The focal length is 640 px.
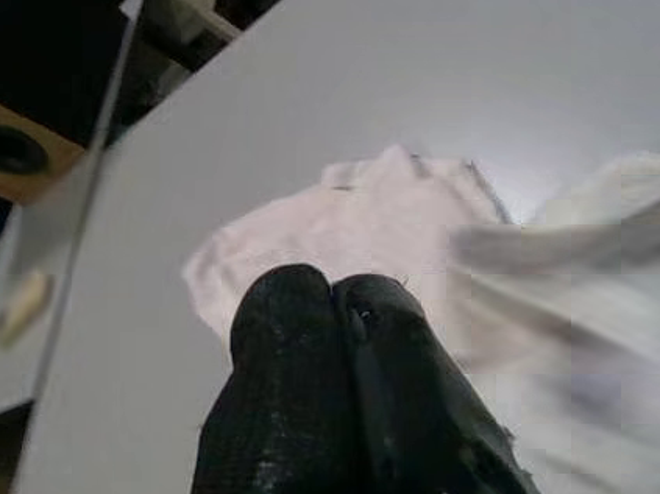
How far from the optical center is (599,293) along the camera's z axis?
0.861ft

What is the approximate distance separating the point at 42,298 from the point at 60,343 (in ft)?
0.309

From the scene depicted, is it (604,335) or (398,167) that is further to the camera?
(398,167)

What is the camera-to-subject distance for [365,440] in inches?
2.56

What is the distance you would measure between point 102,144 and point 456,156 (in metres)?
0.606

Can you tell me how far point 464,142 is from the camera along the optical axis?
1.232 ft

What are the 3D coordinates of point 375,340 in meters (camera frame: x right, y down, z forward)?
(0.005, 0.011, 0.074)

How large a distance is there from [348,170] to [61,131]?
533 mm

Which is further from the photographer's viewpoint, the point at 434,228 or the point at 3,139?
the point at 3,139

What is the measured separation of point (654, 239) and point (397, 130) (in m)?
0.200

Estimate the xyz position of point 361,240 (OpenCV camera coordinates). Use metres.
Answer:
(0.018, -0.003, 0.382)

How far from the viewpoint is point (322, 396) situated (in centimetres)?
6.5

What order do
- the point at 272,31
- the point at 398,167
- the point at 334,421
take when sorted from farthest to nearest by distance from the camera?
the point at 272,31
the point at 398,167
the point at 334,421

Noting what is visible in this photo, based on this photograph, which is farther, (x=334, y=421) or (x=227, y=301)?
(x=227, y=301)

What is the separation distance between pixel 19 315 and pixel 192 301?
0.430 m

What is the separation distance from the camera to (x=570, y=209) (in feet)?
0.941

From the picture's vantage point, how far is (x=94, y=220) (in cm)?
78.1

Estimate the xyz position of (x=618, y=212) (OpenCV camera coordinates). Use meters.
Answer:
(0.114, -0.013, 0.263)

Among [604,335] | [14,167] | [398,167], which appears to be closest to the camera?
[604,335]

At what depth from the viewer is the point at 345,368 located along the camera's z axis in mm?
72

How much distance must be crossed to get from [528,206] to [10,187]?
834 millimetres

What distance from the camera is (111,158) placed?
0.827 m

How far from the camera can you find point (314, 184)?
464mm
